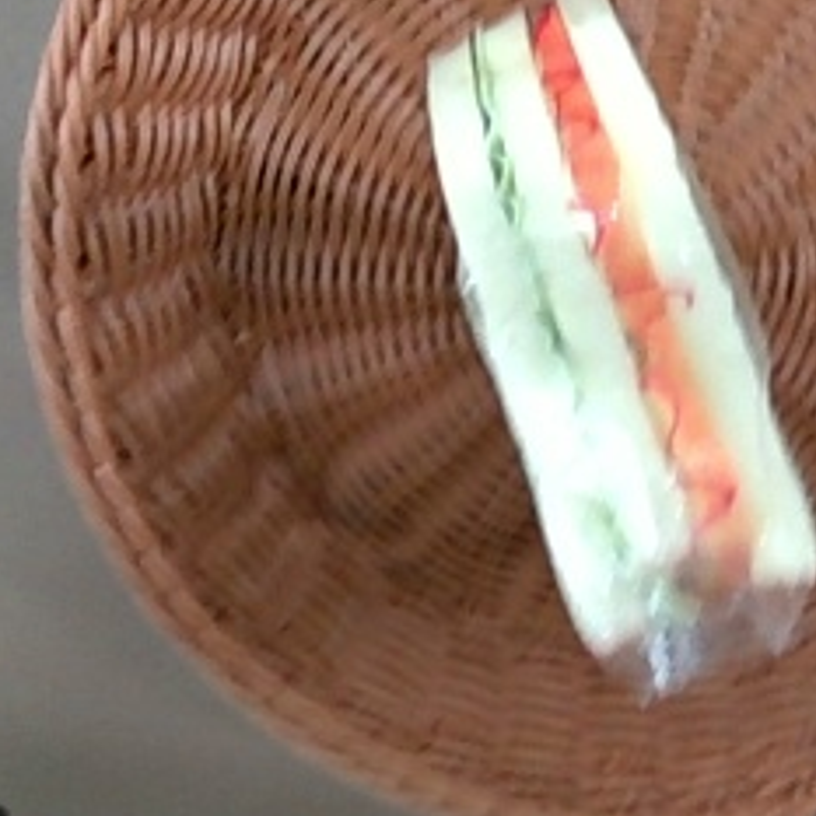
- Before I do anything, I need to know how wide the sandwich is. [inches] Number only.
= 2.1
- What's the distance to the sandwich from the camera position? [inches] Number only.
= 10.8
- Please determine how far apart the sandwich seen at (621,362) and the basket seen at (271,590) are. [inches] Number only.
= 5.2
